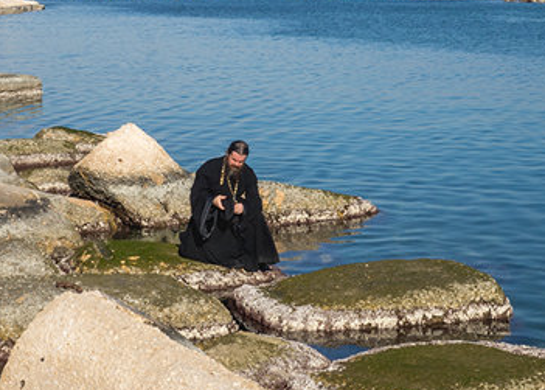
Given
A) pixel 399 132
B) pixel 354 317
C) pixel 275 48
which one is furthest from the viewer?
pixel 275 48

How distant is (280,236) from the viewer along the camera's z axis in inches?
729

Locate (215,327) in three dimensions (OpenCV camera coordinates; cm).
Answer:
(-79, 183, 1253)

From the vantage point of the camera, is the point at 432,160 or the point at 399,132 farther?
the point at 399,132

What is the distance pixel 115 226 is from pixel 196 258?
12.5ft

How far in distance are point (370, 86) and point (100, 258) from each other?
3206 cm

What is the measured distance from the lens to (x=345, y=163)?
1019 inches

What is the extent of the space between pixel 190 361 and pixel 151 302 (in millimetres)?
6085

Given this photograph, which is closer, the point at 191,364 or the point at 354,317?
the point at 191,364

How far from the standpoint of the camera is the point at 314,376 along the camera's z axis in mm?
10791

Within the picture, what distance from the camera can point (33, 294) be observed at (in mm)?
12146

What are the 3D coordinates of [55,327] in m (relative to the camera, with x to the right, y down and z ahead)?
(-1.78, 1.08, 7.42)

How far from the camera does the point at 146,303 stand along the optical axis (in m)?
12.4

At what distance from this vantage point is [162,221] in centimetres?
1863

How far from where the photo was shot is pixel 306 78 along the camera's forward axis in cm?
4812

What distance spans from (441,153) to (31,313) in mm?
17943

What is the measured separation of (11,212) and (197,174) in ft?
10.7

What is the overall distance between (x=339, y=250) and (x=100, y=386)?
11.0 metres

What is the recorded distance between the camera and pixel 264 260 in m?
15.3

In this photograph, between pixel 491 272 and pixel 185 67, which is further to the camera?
pixel 185 67

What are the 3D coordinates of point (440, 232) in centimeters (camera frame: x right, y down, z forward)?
(354, 78, 1899)

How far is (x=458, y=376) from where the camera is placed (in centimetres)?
1056

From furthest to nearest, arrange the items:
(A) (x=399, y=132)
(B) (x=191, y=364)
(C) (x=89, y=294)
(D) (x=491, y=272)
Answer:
(A) (x=399, y=132)
(D) (x=491, y=272)
(C) (x=89, y=294)
(B) (x=191, y=364)
